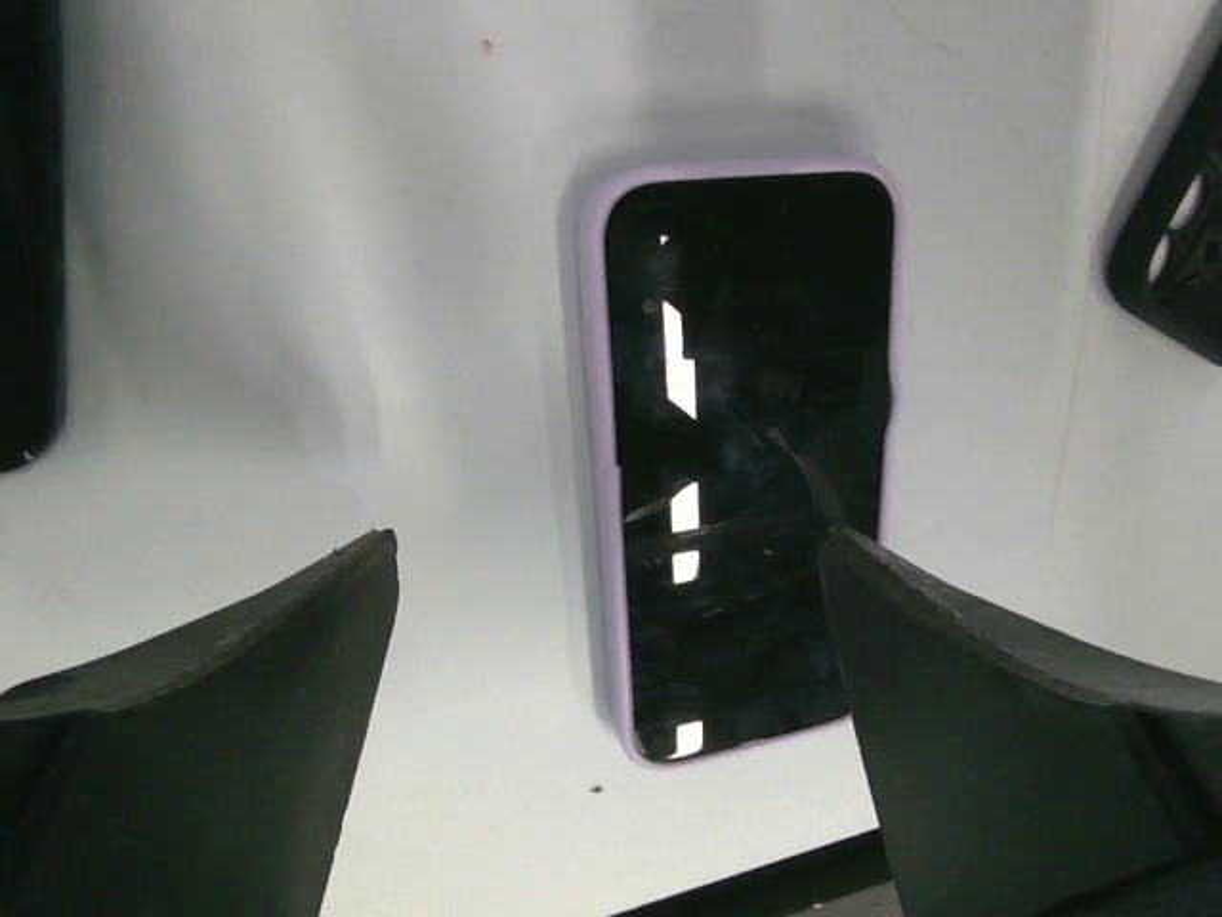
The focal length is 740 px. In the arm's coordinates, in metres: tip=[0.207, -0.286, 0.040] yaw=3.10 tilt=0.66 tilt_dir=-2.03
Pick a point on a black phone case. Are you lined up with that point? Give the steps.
Black phone case: at (1177, 300)
Going straight down, the gripper lands at: (566, 497)
Error right in the picture ≈ 0.173 m
Error up in the picture ≈ 0.040 m
Picture right, in the arm's axes = (cos(yaw), sin(yaw)) = (cos(3.10), sin(3.10)) = (-0.999, 0.042)
Picture up, in the arm's axes = (-sin(yaw), cos(yaw)) = (-0.042, -0.999)
Move = error right * picture right + error up * picture up = 0.173 * (-0.999, 0.042) + 0.040 * (-0.042, -0.999) = (-0.175, -0.033) m
Goal = tip + move = (0.207, -0.286) + (-0.175, -0.033) = (0.032, -0.319) m
Distance to move = sqrt((-0.175)^2 + (-0.033)^2) = 0.178 m
Lined up (within 0.02 m)? 0.178 >= 0.02, so no
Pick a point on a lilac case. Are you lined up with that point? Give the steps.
Lilac case: at (592, 234)
Going straight down, the gripper lands at: (566, 497)
Error right in the picture ≈ 0.007 m
Error up in the picture ≈ 0.059 m
Picture right, in the arm's axes = (cos(yaw), sin(yaw)) = (cos(3.10), sin(3.10)) = (-0.999, 0.042)
Picture up, in the arm's axes = (-sin(yaw), cos(yaw)) = (-0.042, -0.999)
Move = error right * picture right + error up * picture up = 0.007 * (-0.999, 0.042) + 0.059 * (-0.042, -0.999) = (-0.009, -0.059) m
Goal = tip + move = (0.207, -0.286) + (-0.009, -0.059) = (0.198, -0.345) m
Distance to move = sqrt((-0.009)^2 + (-0.059)^2) = 0.060 m
Lined up (within 0.02 m)? 0.060 >= 0.02, so no
